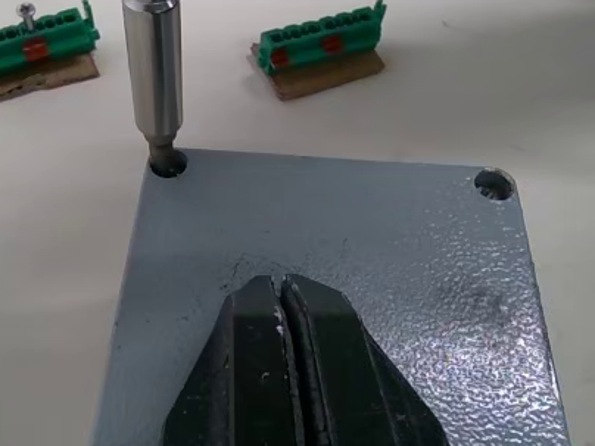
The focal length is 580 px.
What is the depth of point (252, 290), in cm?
9.2
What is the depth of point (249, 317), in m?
0.081
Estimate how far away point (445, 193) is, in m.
0.119
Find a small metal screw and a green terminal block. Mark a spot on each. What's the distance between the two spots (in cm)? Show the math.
Small metal screw: at (27, 8), depth ≈ 19.7 cm
Green terminal block: at (308, 43), depth ≈ 20.5 cm
Offset in the image plane ≈ 9.8 cm
Depth offset = 20.5 - 19.7 = 0.8 cm
Distance = √(offset in the image plane² + depth offset²) = √(9.8² + 0.8²) = 9.8 cm
